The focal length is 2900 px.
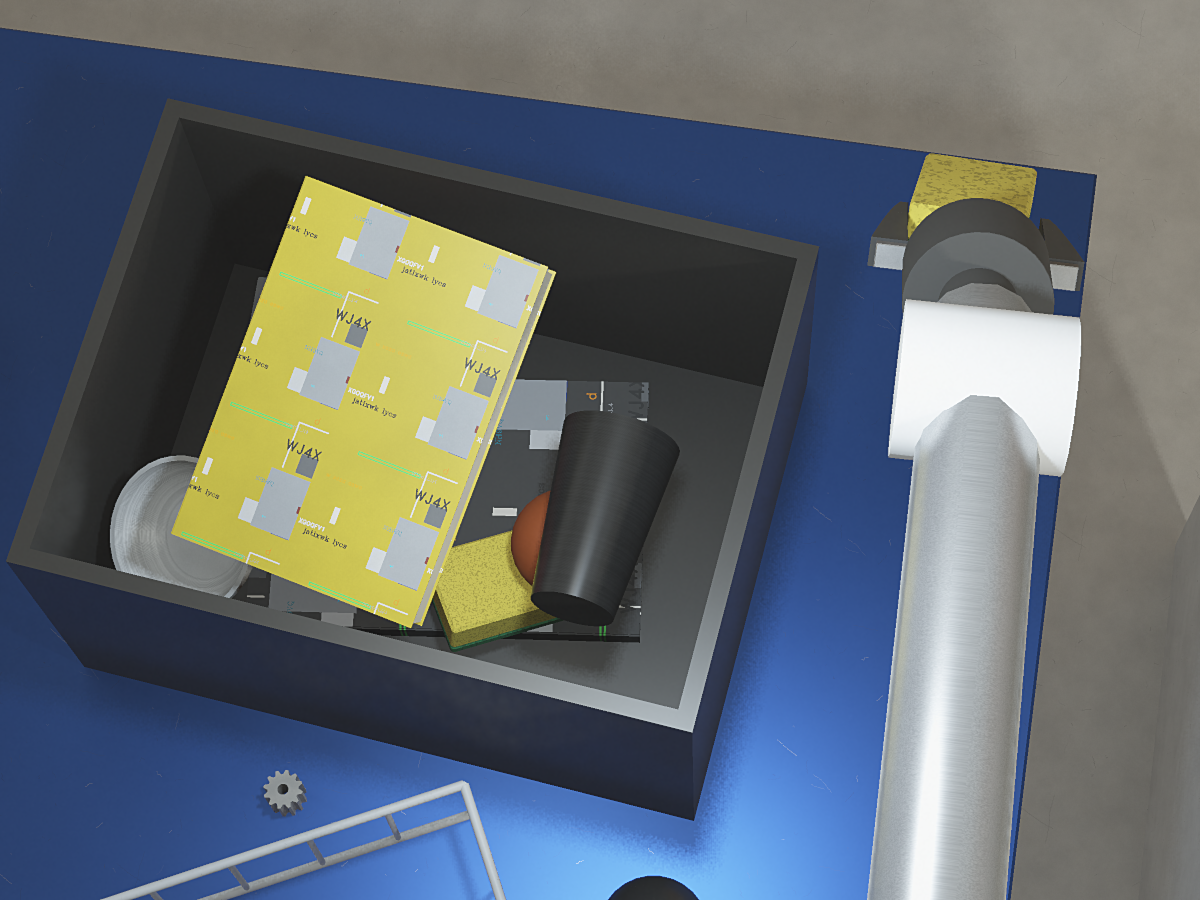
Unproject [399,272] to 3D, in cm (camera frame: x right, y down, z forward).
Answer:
(-11.5, -10.2, 166.1)

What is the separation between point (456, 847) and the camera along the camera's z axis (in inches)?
70.82

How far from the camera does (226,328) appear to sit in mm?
1920

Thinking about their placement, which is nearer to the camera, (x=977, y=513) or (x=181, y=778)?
(x=977, y=513)

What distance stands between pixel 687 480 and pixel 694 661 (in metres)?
0.28

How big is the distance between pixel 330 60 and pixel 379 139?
35.09 inches

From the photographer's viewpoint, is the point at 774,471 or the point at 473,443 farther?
the point at 774,471

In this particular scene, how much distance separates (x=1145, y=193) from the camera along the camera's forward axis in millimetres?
2756

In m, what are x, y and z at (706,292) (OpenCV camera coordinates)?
(0.065, -0.096, 1.770)

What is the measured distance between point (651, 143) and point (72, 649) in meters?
0.51

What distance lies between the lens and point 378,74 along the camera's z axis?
2.83 metres

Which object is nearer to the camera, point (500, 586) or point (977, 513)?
point (977, 513)

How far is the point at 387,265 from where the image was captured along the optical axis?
166.2 centimetres

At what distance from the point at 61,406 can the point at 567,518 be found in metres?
0.30

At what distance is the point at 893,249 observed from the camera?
1.61 meters

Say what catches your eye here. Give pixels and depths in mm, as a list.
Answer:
- book (363, 402): 1662 mm
- gear (279, 791): 1801 mm

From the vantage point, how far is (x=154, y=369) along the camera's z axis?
180.7cm

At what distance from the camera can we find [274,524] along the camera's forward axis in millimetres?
1666
